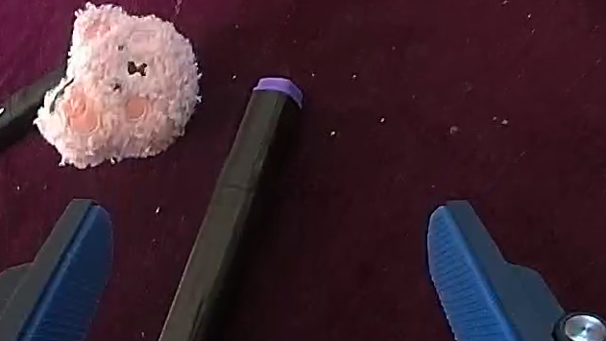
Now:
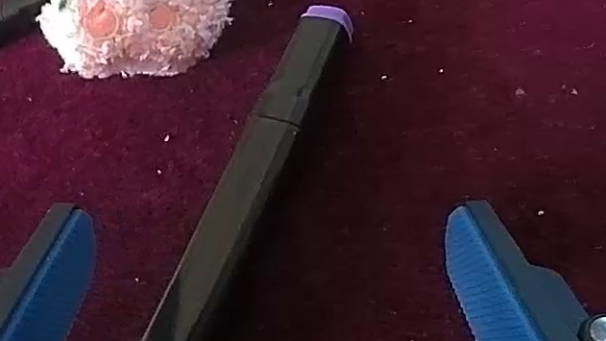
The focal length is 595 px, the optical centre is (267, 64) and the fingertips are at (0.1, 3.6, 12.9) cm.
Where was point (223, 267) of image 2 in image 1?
[204, 312]
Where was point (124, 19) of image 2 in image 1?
[102, 115]
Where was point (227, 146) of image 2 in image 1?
[200, 214]
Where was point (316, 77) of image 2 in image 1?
[268, 145]
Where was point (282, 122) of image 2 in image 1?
[242, 189]
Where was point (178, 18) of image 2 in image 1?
[149, 106]
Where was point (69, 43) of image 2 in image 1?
[61, 141]
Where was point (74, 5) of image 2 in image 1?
[60, 107]
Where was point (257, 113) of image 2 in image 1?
[222, 183]
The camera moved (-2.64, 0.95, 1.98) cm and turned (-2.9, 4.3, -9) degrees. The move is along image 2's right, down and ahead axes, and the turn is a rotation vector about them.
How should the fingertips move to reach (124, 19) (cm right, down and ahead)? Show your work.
Same point in image 1: (102, 115)
Lens distortion: small
Without the rotation = (102, 115) rotated by (2.9, -4.3, 9) degrees = (50, 55)
Disparity in x = 50 − 124 = -74 px
Pixels from centre = 50 − 267 = -217 px
Depth = (focal length × move right − pixels from centre × move ahead) / disparity = (595 × (-2.64) − (-217) × 1.98) / (-74) = (-1570.8 − (-429.66)) / (-74) = -1141.14 / (-74) = 15.4 cm
Right of the camera = (x − centre x) × depth / focal length = (124 − 267) × 15.4 / 595 = -3.7 cm
Down from the camera = (y − centre y) × depth / focal length = (19 − 64) × 15.4 / 595 = -1.2 cm
From the fingertips = (right, down, depth) − fingertips = (-3.7, -1.2, 15.4) − (0.1, 3.6, 12.9) = (-3.8, -4.8, 2.5) cm
Between the fingers? no
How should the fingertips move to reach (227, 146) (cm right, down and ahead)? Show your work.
Same point in image 1: (200, 214)
Lens distortion: small
Without the rotation = (200, 214) rotated by (2.9, -4.3, 9) degrees = (135, 168)
Disparity in x = 135 − 227 = -92 px
Pixels from centre = 135 − 267 = -132 px
Depth = (focal length × move right − pixels from centre × move ahead) / disparity = (595 × (-2.64) − (-132) × 1.98) / (-92) = (-1570.8 − (-261.36)) / (-92) = -1309.44 / (-92) = 14.2 cm
Right of the camera = (x − centre x) × depth / focal length = (227 − 267) × 14.2 / 595 = -1.0 cm
Down from the camera = (y − centre y) × depth / focal length = (146 − 64) × 14.2 / 595 = 2.0 cm
From the fingertips = (right, down, depth) − fingertips = (-1.0, 2.0, 14.2) − (0.1, 3.6, 12.9) = (-1.1, -1.6, 1.3) cm
Between the fingers? no
